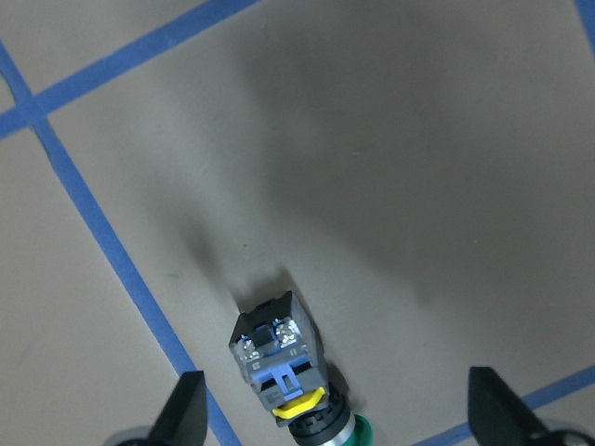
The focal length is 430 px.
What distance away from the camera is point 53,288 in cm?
20.8

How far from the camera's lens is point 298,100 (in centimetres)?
19.3

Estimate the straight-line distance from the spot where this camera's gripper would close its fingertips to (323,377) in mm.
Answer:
24

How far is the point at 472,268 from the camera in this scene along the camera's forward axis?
20.8cm

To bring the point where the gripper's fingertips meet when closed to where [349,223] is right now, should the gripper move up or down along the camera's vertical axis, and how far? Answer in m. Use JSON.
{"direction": "up", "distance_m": 0.058}

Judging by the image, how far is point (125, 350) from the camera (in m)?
0.21

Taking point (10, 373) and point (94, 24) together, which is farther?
point (10, 373)

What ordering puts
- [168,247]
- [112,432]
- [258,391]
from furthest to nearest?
[112,432] > [168,247] > [258,391]

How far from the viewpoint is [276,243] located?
0.671 ft

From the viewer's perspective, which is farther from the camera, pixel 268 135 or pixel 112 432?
pixel 112 432

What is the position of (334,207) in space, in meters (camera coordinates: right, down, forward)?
(0.016, -0.008, 0.202)

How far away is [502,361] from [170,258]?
17.3cm

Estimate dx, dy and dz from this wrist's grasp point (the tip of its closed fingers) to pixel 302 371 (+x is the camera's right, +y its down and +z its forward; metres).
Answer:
(-0.011, 0.004, 0.021)

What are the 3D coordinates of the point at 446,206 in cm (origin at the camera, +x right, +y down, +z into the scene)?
(6.9, -0.8, 20.2)

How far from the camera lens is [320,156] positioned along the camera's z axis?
0.648ft

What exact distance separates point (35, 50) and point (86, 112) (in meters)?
0.03

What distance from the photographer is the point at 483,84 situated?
0.19 metres

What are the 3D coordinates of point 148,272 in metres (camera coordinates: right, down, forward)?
(-0.073, 0.023, 0.206)

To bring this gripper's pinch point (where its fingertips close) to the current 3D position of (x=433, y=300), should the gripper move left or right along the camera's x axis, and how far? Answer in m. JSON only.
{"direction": "right", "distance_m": 0.053}

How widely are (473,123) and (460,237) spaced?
2.09 inches

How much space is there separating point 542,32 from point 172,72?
0.16 meters

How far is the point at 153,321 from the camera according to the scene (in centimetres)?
21.2

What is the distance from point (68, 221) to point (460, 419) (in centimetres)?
21.9

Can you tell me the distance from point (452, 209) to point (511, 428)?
10.9 cm

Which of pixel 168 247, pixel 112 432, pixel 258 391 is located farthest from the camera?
pixel 112 432

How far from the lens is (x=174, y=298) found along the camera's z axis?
0.21 meters
